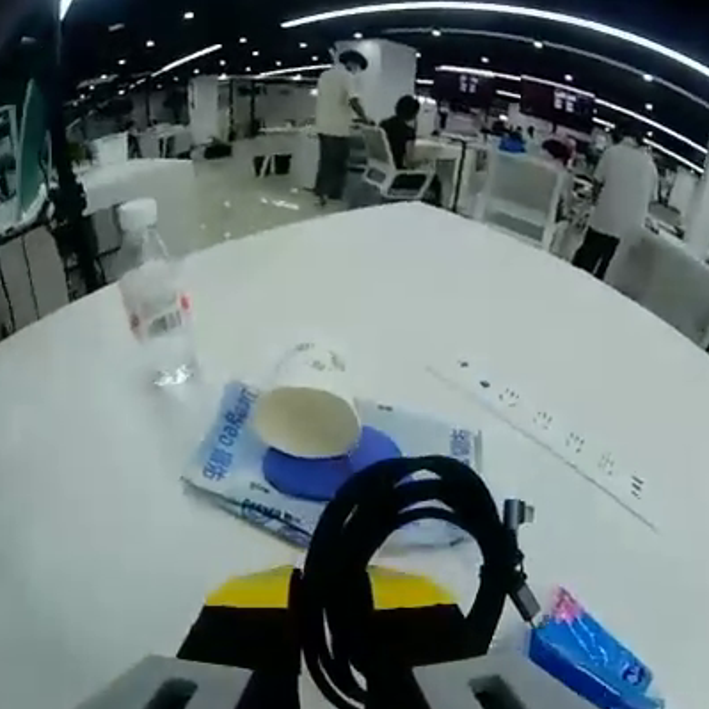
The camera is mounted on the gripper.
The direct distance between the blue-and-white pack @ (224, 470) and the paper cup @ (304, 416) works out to 0.076 m.
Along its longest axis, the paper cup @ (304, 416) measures 0.089 m.
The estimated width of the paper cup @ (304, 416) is 0.063 m.
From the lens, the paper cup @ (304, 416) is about 0.261 m away.
